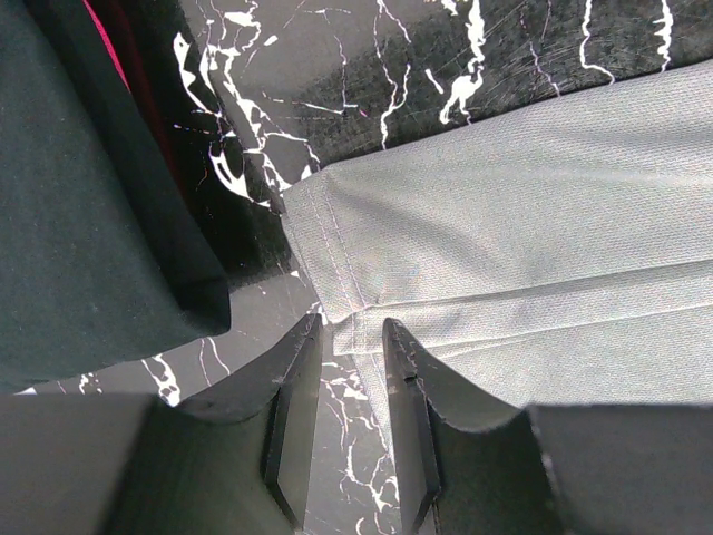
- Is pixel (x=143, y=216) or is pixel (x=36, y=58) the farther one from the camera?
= pixel (x=143, y=216)
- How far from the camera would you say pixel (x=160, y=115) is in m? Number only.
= 0.212
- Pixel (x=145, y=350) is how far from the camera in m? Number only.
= 0.192
